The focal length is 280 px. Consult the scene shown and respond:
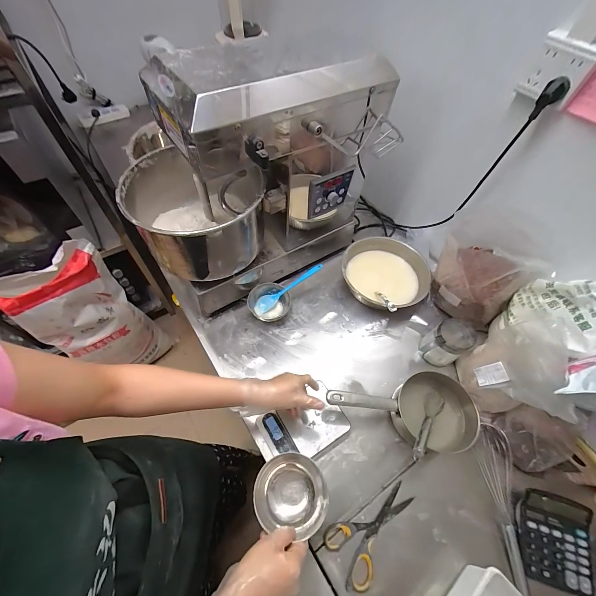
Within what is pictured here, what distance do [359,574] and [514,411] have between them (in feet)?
1.50

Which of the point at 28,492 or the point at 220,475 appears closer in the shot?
the point at 28,492

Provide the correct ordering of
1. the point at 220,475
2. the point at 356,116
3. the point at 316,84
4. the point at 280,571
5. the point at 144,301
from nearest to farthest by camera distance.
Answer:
the point at 280,571, the point at 316,84, the point at 356,116, the point at 220,475, the point at 144,301

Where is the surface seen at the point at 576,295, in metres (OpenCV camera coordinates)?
(0.527, -0.002, 0.549)

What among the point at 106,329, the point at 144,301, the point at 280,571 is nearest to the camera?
the point at 280,571

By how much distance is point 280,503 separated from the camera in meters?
0.43

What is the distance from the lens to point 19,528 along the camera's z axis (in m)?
0.20

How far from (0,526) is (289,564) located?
0.32 metres

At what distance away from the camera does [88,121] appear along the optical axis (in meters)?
1.21

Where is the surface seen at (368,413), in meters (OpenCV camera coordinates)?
(0.168, 0.277, 0.662)

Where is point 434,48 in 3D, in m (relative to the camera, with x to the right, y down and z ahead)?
(0.327, -0.601, 0.710)

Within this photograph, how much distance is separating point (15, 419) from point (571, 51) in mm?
889

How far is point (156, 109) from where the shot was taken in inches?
19.37

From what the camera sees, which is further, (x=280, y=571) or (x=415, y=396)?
(x=415, y=396)

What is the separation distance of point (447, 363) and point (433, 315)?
134 millimetres

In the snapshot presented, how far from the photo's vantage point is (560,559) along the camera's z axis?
502 mm

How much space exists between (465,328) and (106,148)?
156.1 cm

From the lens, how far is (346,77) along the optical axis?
0.51 metres

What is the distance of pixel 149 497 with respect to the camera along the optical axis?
41.6 cm

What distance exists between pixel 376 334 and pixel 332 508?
0.41 meters

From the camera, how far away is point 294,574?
346 mm

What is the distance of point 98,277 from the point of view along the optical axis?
39.36 inches
